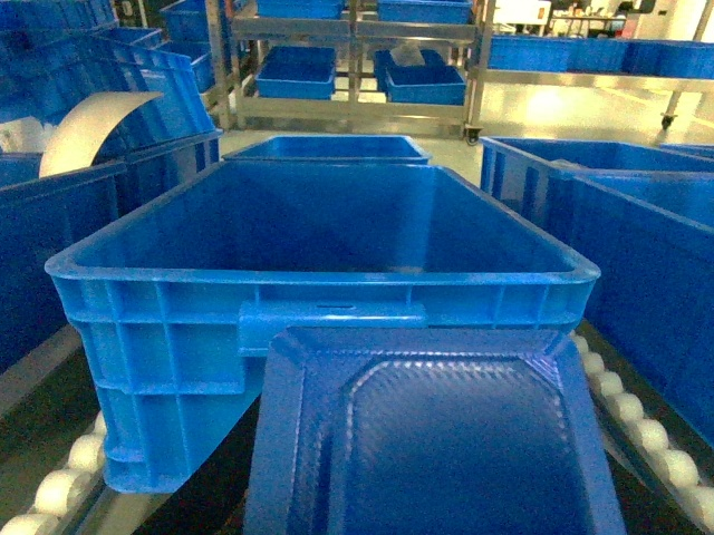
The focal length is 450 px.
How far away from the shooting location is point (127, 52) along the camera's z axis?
70.3 centimetres

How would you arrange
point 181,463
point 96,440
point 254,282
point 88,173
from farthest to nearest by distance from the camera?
point 88,173 → point 96,440 → point 181,463 → point 254,282

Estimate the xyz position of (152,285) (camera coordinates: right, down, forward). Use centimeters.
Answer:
(-11.2, 0.3, 23.6)

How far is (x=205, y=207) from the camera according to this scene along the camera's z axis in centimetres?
51.6

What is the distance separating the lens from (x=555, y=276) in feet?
0.825

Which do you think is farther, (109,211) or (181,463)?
(109,211)

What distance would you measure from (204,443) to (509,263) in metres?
0.264

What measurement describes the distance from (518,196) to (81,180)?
66.2cm

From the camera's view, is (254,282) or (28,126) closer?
(254,282)

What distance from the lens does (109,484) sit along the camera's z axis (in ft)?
0.959

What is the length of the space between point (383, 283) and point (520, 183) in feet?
2.059

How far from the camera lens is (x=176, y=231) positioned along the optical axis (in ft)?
1.370

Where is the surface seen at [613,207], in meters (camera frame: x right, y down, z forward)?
(0.273, -0.080, 0.496)

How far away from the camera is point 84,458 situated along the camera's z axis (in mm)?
335

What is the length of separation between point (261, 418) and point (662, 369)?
1.498 feet

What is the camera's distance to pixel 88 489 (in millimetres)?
321

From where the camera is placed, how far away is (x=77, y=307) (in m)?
0.246
